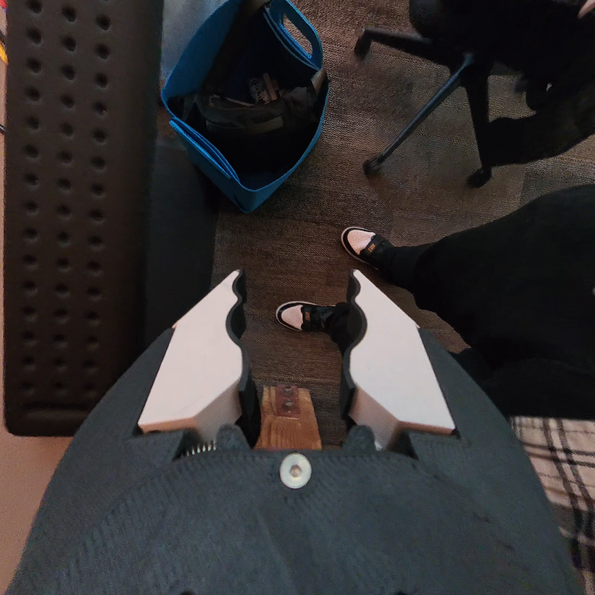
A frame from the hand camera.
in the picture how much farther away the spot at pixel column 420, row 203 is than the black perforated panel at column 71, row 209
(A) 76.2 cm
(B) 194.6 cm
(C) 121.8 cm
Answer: A
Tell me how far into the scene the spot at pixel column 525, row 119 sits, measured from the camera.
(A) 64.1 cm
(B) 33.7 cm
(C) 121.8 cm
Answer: A
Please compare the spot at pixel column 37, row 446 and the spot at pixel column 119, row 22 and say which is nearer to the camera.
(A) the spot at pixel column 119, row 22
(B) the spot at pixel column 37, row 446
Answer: A
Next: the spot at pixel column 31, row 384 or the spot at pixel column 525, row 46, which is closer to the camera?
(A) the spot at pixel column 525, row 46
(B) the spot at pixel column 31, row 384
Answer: B
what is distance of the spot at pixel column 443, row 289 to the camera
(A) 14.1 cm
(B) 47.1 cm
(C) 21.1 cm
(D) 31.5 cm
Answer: B
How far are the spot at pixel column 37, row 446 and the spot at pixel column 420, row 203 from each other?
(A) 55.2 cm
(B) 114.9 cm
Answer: B
